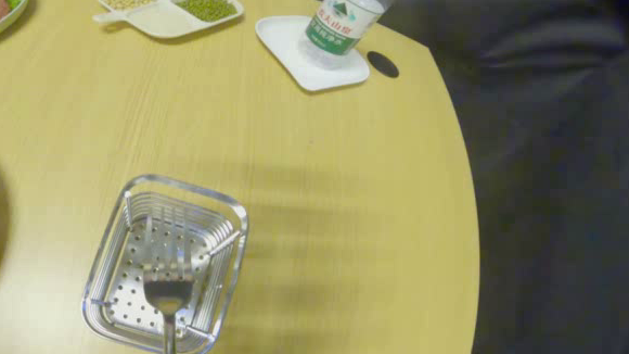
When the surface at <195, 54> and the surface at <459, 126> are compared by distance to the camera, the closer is the surface at <195, 54>.
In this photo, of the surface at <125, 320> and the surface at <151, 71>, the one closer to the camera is the surface at <125, 320>.
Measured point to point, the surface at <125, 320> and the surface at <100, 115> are 22.3 cm apart.
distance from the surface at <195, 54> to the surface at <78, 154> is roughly 19.2 cm
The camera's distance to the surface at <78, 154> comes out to 26.9 cm.
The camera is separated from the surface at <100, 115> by 29.5 cm.
